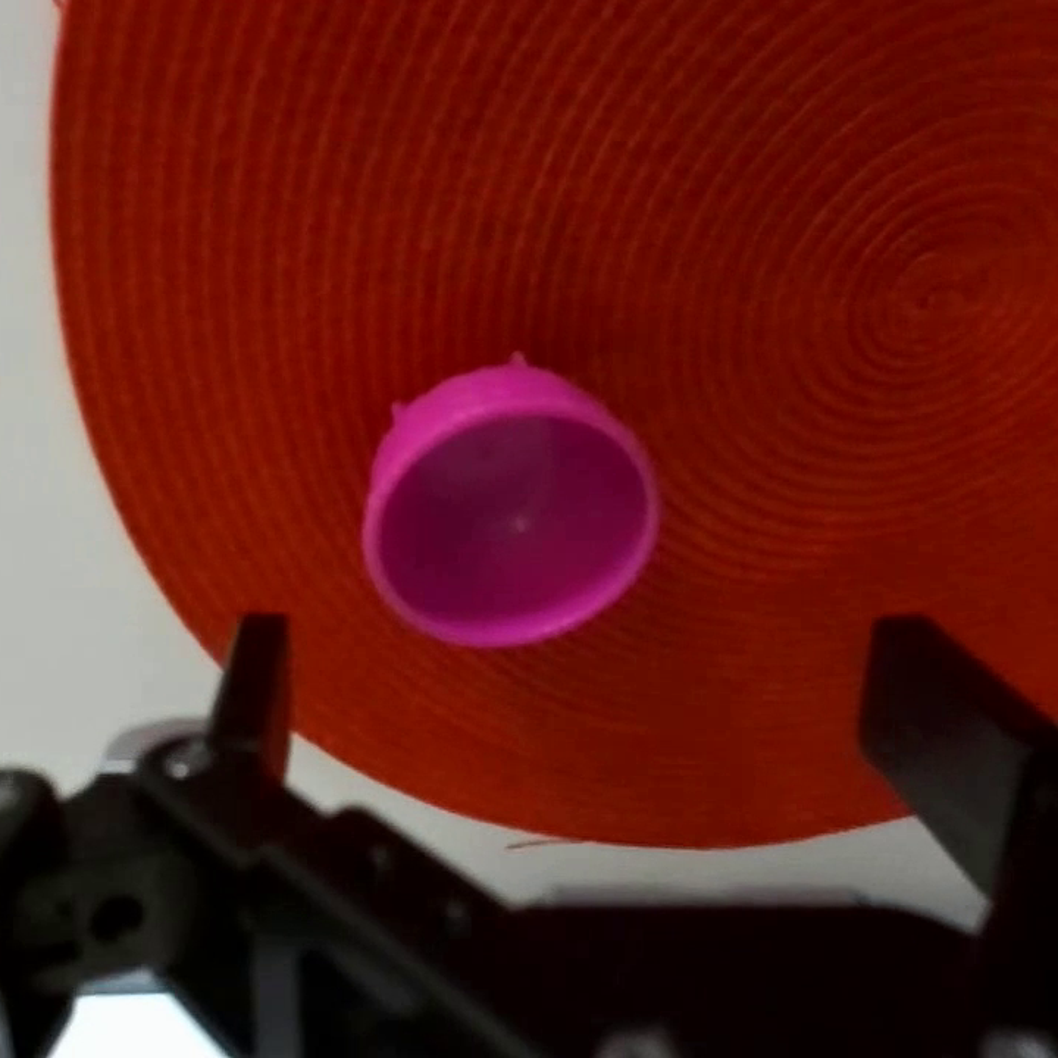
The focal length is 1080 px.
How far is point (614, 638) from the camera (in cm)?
27.7
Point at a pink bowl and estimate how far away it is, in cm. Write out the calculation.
Location: (510, 506)
Edge pixels: (369, 576), (637, 442)
Apparent size = sqrt((637 - 369)^2 + (576 - 442)^2) = 300 px
True size ≈ 5.9 cm
Depth = focal length * true size / apparent size = 1080 * 5.9 / 300 = 21.2 cm
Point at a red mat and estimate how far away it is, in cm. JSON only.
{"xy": [907, 443], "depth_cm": 25.3}
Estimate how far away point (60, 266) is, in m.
0.206
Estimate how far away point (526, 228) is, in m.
0.211
